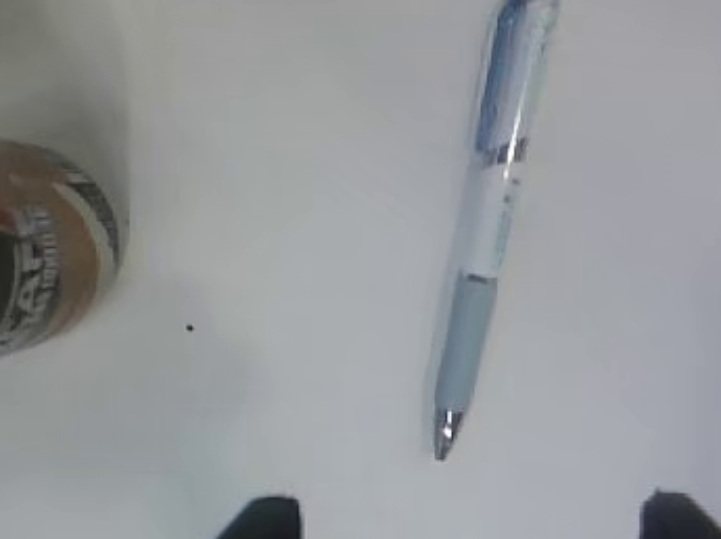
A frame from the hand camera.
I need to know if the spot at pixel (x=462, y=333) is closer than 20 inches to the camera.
yes

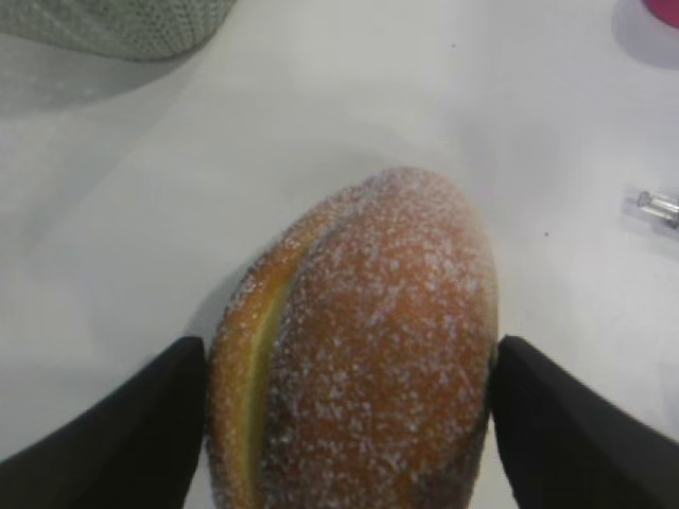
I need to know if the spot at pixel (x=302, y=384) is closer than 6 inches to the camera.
yes

